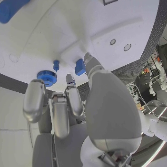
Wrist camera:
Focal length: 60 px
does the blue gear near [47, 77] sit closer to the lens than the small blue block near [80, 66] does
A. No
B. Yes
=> A
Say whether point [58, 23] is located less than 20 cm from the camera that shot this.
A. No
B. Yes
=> B
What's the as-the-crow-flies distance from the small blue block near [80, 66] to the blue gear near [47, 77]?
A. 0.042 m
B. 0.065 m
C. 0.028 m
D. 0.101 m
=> D
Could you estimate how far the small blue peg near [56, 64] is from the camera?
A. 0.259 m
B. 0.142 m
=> B
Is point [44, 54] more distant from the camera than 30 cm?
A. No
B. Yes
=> A
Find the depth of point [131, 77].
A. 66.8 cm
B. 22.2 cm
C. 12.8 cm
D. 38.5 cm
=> D
